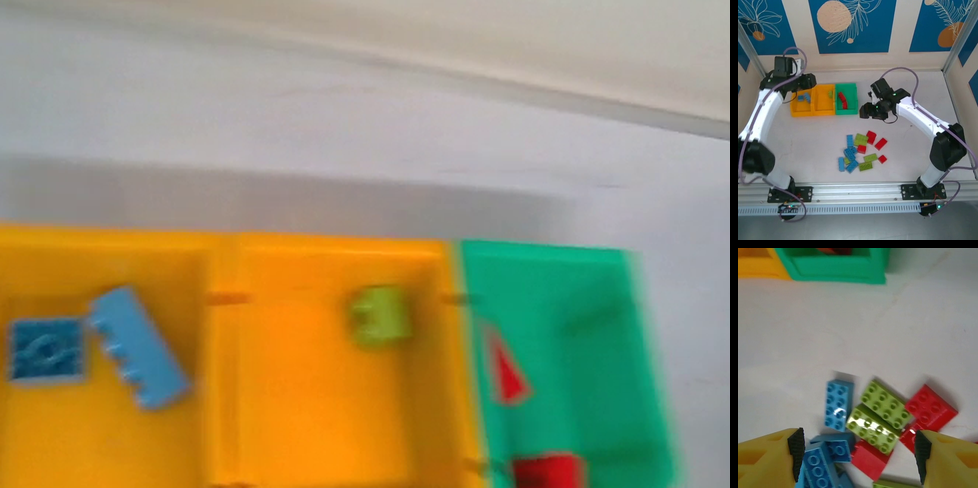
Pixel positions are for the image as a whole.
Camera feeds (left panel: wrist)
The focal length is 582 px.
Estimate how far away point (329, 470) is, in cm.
34.0
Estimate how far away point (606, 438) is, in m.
0.369
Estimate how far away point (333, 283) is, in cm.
33.6
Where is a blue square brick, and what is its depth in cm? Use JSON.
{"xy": [46, 349], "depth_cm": 29.2}
